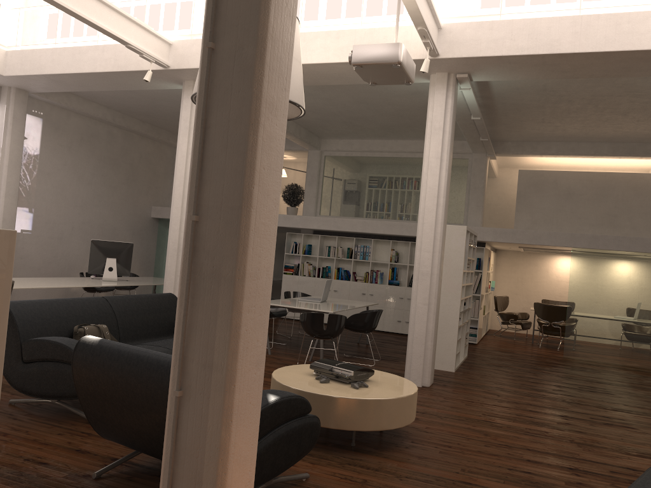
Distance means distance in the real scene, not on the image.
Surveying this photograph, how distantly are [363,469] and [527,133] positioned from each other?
35.6 feet

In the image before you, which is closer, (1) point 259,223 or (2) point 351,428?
(1) point 259,223

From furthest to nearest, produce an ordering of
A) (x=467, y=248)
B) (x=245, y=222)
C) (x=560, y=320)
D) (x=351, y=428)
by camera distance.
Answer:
(x=560, y=320)
(x=467, y=248)
(x=351, y=428)
(x=245, y=222)

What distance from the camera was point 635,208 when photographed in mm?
14136

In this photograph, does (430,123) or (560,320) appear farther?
(560,320)

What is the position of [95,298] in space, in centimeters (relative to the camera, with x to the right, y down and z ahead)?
(-298, 71, 732)

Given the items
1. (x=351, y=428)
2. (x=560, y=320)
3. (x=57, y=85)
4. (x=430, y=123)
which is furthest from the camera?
(x=560, y=320)

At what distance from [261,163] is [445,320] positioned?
26.4 feet

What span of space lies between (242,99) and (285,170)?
18469 millimetres

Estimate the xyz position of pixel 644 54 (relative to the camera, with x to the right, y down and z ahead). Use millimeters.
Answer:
(4300, -2546, 7588)

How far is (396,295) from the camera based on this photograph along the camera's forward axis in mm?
15108

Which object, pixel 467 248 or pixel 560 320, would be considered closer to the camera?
pixel 467 248

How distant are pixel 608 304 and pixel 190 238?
501 inches

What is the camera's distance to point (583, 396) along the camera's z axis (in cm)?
921

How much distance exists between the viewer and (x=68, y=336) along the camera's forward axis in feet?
21.6

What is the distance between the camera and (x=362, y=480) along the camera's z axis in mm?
4920

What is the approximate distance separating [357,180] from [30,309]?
36.8 feet

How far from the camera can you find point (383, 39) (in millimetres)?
8641

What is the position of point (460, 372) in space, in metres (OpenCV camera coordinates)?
(2.50, 2.37, 10.43)

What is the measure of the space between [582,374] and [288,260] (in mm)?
8438

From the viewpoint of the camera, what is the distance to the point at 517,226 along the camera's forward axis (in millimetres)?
15105

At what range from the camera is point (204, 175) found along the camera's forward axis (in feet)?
10.1

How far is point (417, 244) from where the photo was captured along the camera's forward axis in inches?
357
